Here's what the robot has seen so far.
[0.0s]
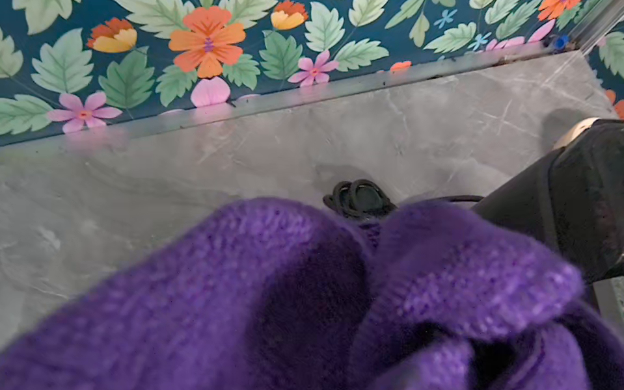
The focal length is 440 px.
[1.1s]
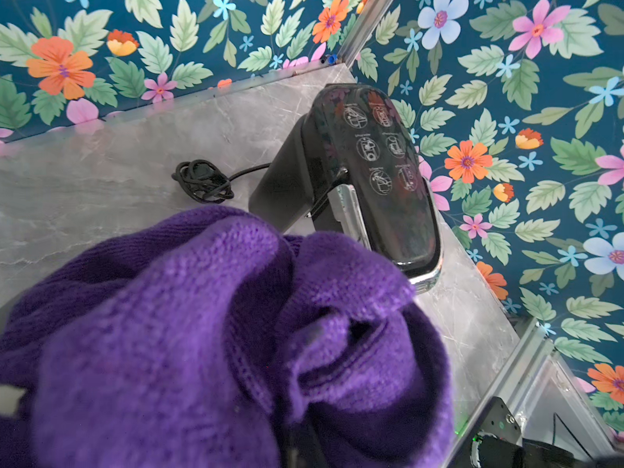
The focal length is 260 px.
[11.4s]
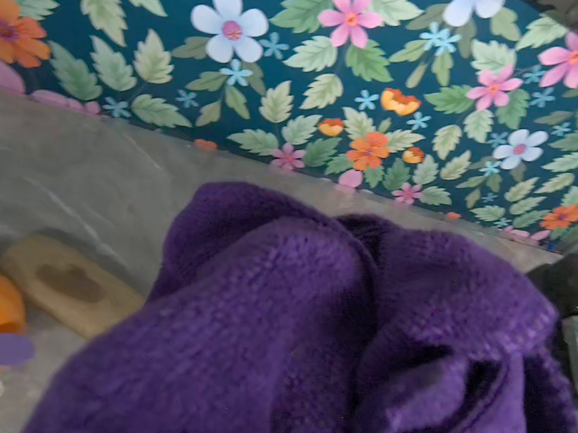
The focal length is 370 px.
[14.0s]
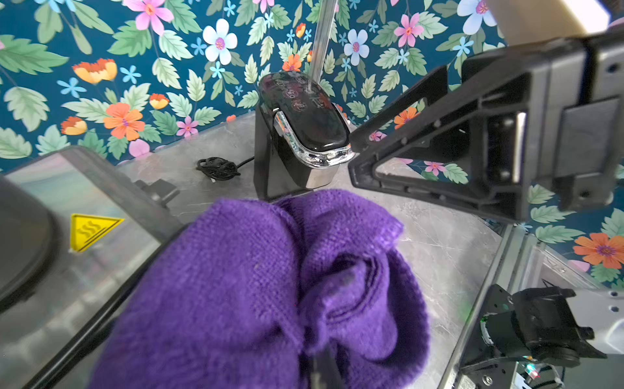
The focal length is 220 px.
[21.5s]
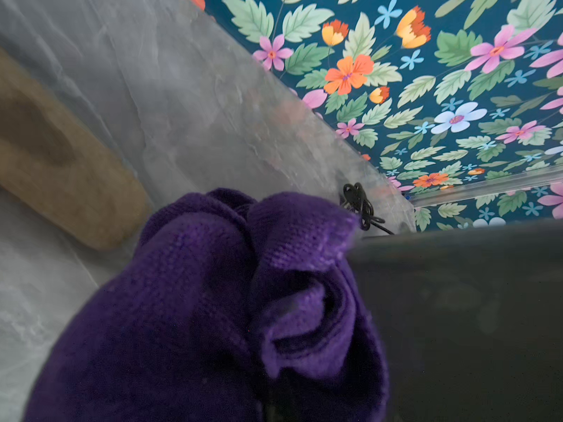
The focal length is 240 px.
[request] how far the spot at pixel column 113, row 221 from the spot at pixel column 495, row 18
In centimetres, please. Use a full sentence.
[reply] Going straight from the spot at pixel column 113, row 221 to the spot at pixel column 495, row 18 covers 51.4 cm.
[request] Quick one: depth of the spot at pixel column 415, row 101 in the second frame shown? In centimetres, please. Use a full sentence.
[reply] The scene depth at the spot at pixel column 415, row 101 in the second frame shown is 63.6 cm.
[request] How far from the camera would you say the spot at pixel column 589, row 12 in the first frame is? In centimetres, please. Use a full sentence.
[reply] The distance from the camera to the spot at pixel column 589, row 12 in the first frame is 63.8 cm.
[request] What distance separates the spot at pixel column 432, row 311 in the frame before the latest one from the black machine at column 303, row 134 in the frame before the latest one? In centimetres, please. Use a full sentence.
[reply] Taking depth into account, the spot at pixel column 432, row 311 in the frame before the latest one and the black machine at column 303, row 134 in the frame before the latest one are 40.6 cm apart.
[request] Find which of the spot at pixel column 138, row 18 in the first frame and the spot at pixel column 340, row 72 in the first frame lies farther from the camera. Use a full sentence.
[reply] Of the spot at pixel column 138, row 18 in the first frame and the spot at pixel column 340, row 72 in the first frame, the one farther from the camera is the spot at pixel column 340, row 72 in the first frame.
